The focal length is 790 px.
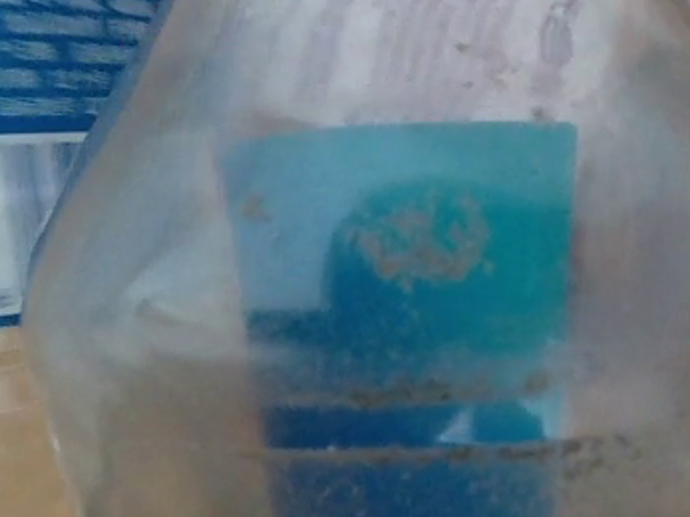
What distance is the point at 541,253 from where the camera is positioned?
1.97 inches

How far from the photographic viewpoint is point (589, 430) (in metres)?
0.049

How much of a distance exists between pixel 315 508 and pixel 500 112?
2.9 centimetres

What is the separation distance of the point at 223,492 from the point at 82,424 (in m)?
0.013

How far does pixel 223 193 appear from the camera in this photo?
5.3 cm

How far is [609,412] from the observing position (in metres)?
0.050

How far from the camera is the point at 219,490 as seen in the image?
51 millimetres

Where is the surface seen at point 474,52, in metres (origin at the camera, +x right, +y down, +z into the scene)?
(0.009, -0.014, 0.054)

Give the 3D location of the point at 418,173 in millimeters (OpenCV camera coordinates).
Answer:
(5, -5, 50)

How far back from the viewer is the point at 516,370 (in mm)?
49

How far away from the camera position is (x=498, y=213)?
1.96 inches

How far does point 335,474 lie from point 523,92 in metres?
0.029

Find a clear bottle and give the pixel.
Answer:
(434, 400)

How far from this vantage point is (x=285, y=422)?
50 millimetres
